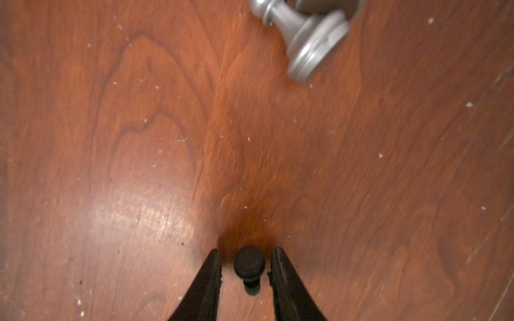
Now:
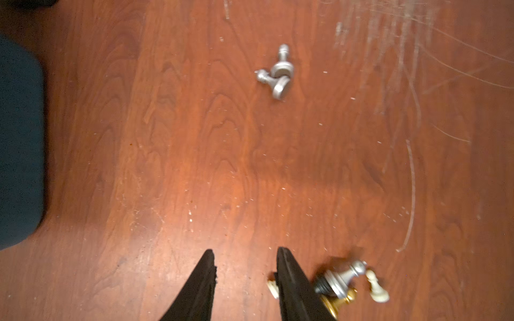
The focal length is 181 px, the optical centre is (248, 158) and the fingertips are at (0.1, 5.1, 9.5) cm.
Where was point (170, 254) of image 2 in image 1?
out of view
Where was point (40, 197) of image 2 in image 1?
out of view
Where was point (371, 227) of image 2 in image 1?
out of view
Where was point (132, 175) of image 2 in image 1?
out of view
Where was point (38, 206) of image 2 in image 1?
out of view
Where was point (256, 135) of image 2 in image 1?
[231, 162]
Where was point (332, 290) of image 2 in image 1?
out of view
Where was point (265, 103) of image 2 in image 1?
[265, 85]
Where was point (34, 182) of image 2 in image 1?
out of view
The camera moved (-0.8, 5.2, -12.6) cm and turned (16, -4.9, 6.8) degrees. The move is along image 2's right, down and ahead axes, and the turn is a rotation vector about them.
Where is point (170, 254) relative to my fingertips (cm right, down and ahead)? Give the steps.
Match in image 1: out of view, so can't triangulate
Estimated depth ≈ 20.4 cm
Right of the camera ≈ -8.8 cm
Down from the camera ≈ 10.2 cm
From the fingertips = (right, down, depth) - fingertips = (-8.8, 10.2, 20.4) - (0.1, 5.1, 9.5) = (-8.9, 5.1, 10.9) cm
Would the fingertips close on that exact spot? no
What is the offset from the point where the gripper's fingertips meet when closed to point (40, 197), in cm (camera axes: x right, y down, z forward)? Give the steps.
Match in image 1: out of view, so can't triangulate
Estimated depth ≈ 20.3 cm
Right of the camera ≈ -23.6 cm
Down from the camera ≈ 4.2 cm
From the fingertips = (right, down, depth) - fingertips = (-23.6, 4.2, 20.3) - (0.1, 5.1, 9.5) = (-23.7, -0.9, 10.8) cm
Would the fingertips close on that exact spot? no
